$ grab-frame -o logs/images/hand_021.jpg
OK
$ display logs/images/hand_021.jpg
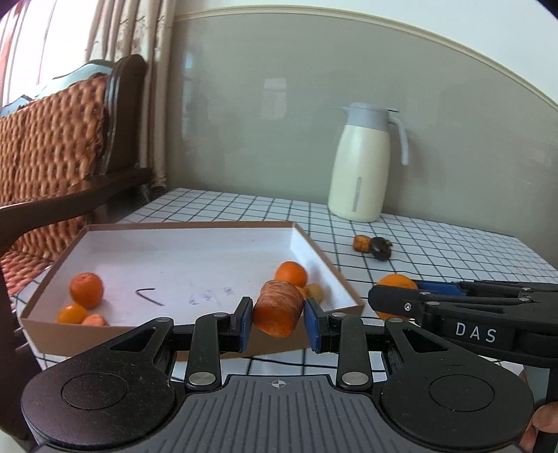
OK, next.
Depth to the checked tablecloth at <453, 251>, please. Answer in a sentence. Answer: I'd estimate 19 inches.
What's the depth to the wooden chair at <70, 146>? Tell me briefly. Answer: Looks like 19 inches.
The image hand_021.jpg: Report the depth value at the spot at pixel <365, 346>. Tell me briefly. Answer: Roughly 3 inches.
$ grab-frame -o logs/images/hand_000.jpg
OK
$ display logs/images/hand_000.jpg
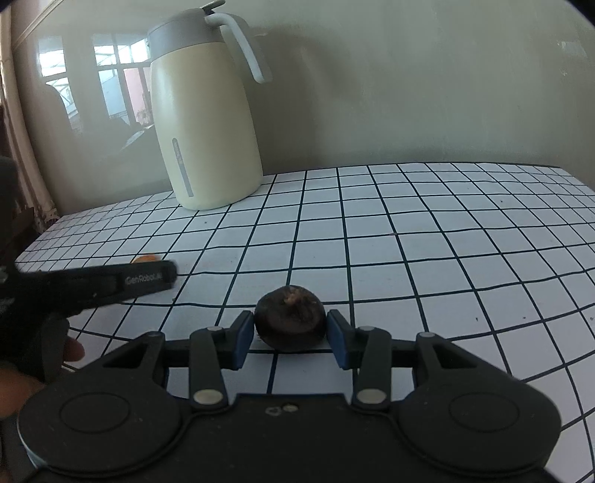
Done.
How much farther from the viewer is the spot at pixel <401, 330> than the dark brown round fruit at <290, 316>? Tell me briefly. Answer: Just about 1 inch.
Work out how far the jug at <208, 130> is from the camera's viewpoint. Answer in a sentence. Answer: The camera is 12 inches from the jug at <208, 130>.
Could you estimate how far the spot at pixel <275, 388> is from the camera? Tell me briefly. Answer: Approximately 6 inches.
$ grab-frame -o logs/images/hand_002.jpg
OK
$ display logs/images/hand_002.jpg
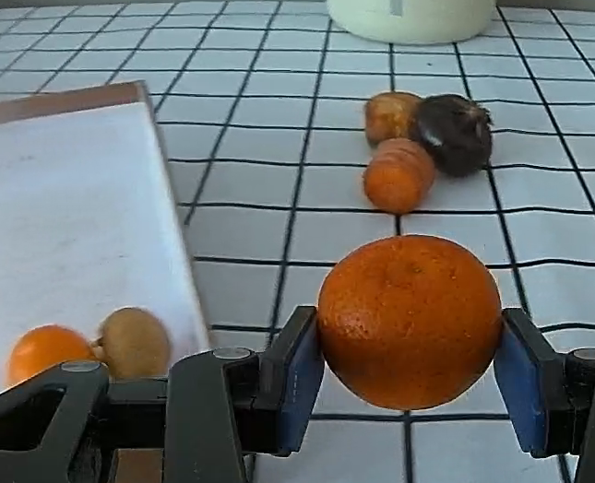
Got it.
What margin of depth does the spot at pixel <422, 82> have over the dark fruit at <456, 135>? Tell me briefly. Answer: Looks like 4 inches.
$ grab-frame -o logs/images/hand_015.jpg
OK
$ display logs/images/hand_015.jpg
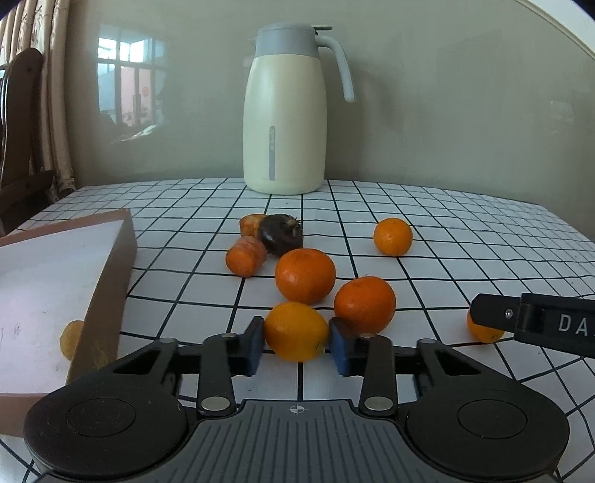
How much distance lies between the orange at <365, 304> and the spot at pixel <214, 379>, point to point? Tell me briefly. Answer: Best guess: 4 inches.
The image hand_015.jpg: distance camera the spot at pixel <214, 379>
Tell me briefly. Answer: Approximately 3 inches.
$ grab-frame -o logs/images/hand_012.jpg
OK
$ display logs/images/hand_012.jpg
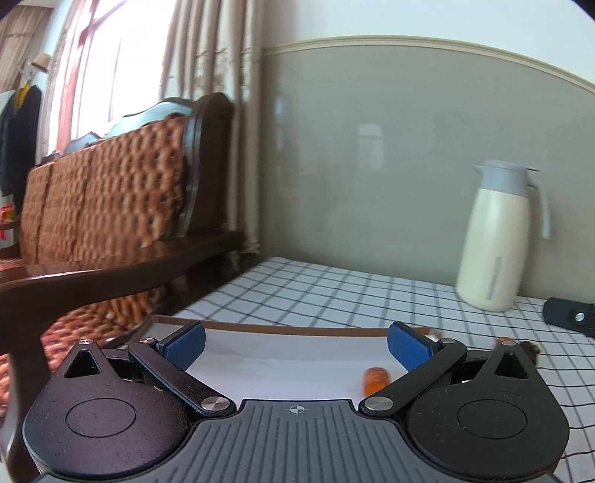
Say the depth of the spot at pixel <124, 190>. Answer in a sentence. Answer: The depth is 23 inches.
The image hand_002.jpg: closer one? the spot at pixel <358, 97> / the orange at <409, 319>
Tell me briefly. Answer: The orange at <409, 319>, it seems.
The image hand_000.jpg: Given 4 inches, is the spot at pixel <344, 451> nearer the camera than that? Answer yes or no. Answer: Yes
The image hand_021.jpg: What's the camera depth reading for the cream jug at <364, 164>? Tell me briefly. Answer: Approximately 21 inches.
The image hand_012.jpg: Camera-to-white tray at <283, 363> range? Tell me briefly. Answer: Roughly 11 inches from the viewpoint.
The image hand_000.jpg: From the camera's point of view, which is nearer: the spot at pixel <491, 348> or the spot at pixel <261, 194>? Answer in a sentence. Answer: The spot at pixel <491, 348> is in front.
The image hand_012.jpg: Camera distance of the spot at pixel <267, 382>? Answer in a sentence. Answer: It's 10 inches away.
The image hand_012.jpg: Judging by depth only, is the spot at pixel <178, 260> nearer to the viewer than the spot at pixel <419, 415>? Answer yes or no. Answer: No
